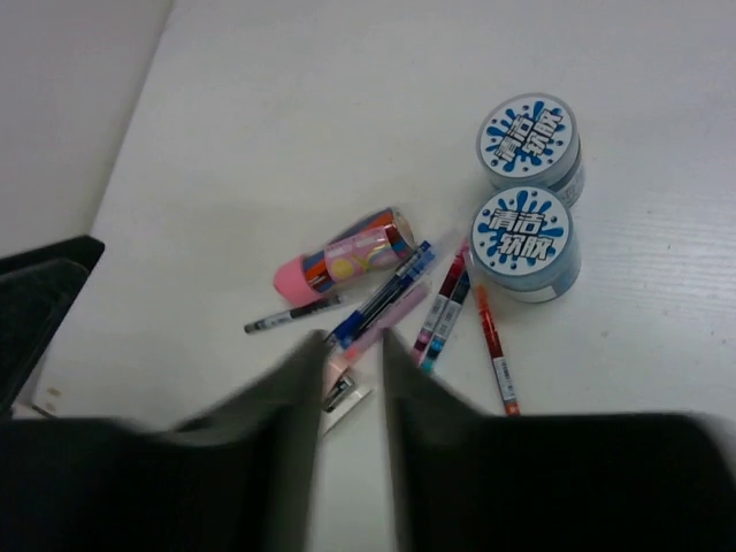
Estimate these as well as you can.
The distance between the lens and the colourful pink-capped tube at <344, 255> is 14.6 inches.
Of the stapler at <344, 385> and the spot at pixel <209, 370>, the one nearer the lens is the stapler at <344, 385>.
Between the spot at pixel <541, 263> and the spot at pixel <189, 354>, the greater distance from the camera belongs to the spot at pixel <189, 354>.
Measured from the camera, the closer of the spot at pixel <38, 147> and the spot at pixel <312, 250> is the spot at pixel <312, 250>.
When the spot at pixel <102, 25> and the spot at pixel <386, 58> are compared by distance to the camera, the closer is the spot at pixel <386, 58>.
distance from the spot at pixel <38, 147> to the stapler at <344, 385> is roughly 20.7 inches
